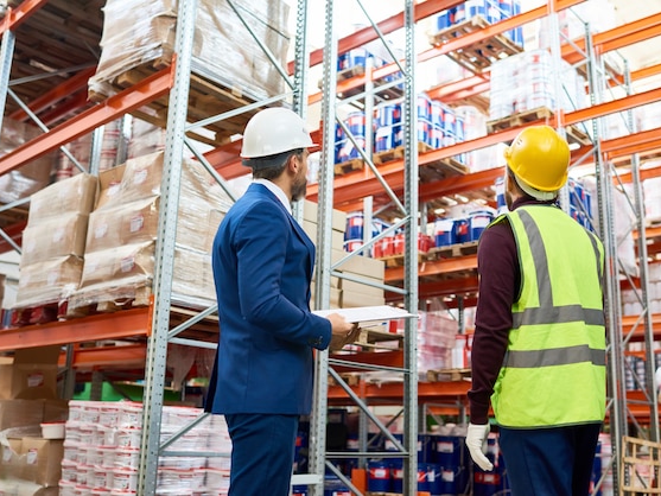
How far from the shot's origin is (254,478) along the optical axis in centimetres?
240

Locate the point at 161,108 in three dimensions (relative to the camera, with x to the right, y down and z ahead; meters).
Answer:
(-1.37, -1.14, 6.02)

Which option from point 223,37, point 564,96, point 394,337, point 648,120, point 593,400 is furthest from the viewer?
point 648,120

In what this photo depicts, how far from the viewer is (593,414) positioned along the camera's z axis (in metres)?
2.44

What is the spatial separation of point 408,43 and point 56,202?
378 centimetres

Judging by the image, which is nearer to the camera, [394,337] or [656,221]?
[394,337]

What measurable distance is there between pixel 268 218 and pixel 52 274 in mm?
3618

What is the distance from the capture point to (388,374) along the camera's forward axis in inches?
350

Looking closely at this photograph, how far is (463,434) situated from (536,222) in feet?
23.8

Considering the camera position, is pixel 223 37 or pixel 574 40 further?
pixel 574 40

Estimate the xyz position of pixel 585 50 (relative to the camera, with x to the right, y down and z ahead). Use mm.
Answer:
(3646, -2824, 10532)

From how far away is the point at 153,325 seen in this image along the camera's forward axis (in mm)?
4430

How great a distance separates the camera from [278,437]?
2.46 m

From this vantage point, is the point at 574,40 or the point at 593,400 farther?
the point at 574,40

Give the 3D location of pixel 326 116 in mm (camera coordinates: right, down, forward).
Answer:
(-29, -1065, 5992)

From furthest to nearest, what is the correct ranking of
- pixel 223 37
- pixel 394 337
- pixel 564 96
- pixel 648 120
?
pixel 648 120
pixel 564 96
pixel 394 337
pixel 223 37

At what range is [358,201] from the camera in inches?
445

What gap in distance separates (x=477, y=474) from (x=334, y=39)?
18.1 ft

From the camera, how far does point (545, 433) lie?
2400 mm

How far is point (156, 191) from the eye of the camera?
4962 millimetres

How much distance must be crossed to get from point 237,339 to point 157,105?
383cm

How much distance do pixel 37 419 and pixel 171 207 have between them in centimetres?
312

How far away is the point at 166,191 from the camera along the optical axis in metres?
4.59
